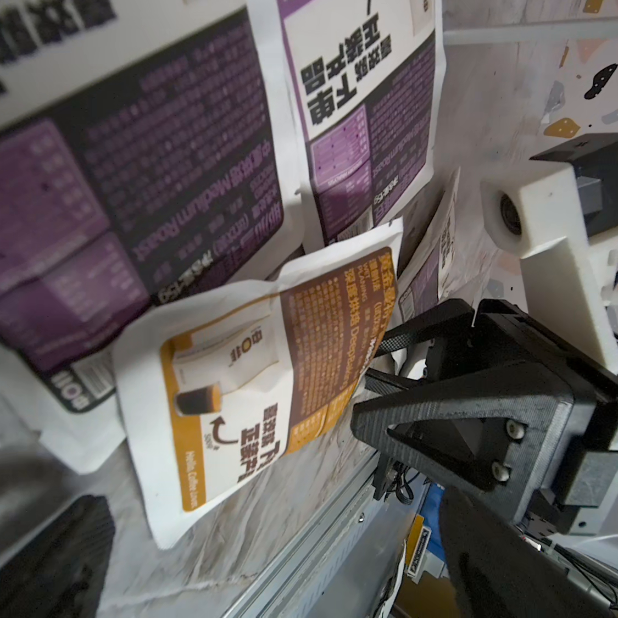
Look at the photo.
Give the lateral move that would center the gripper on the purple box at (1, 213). About 0.043 m to the left.
